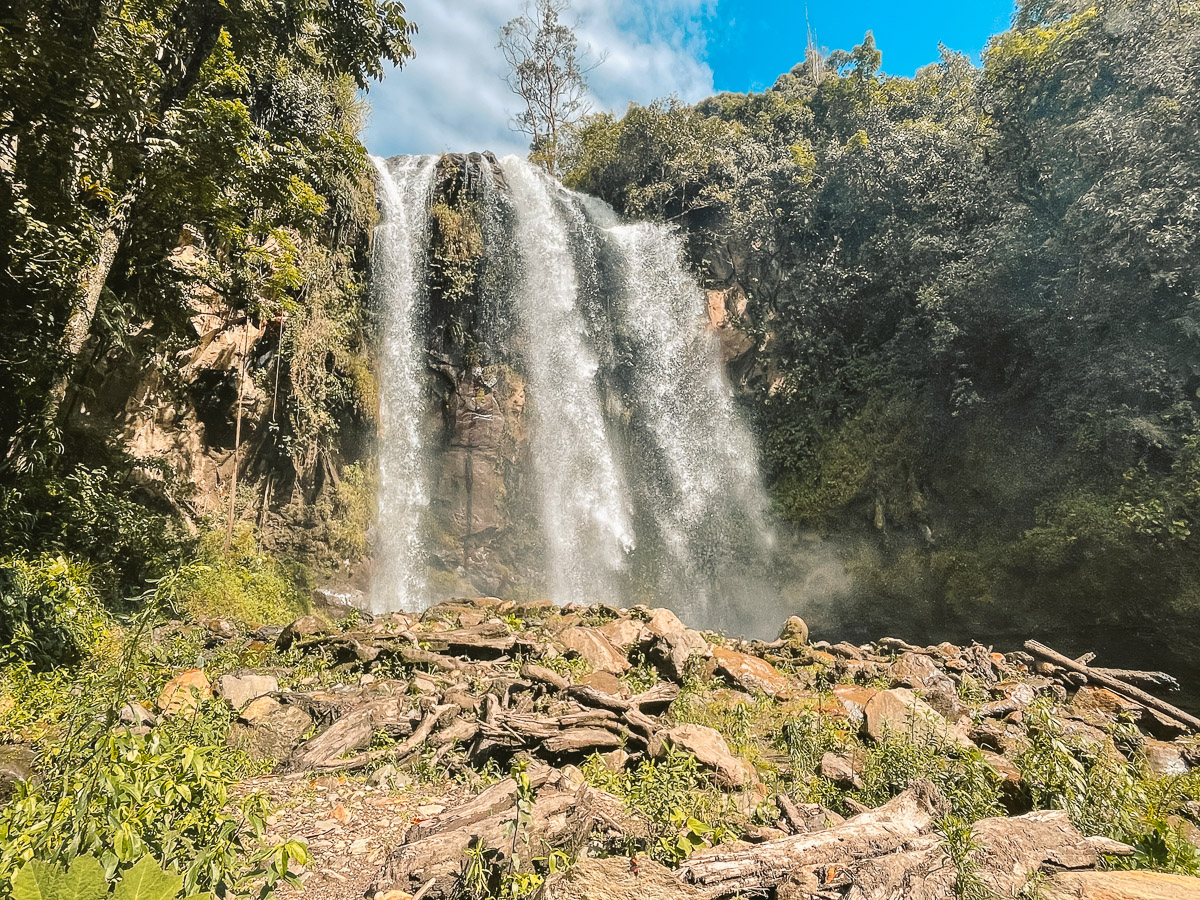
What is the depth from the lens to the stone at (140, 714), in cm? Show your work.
Edges: (119, 715), (154, 715)
Actual size across the line of sight ≈ 20.8 cm
Apparent size = 154 - 119 = 35 px
Focal length ≈ 580 px
Distance = focal length × actual size / apparent size = 580 × 20.8 / 35 = 344.7 cm
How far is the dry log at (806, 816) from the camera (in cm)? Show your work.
Edges: (775, 802), (844, 820)
Actual size across the line of sight ≈ 39.8 cm
Apparent size = √((844 - 775)² + (820 - 802)²) = 71 px
Distance = focal length × actual size / apparent size = 580 × 39.8 / 71 = 325.1 cm
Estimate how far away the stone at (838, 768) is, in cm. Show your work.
Edges: (819, 766), (861, 780)
Actual size across the line of sight ≈ 30.2 cm
Apparent size = √((861 - 819)² + (780 - 766)²) = 44 px
Distance = focal length × actual size / apparent size = 580 × 30.2 / 44 = 398.1 cm
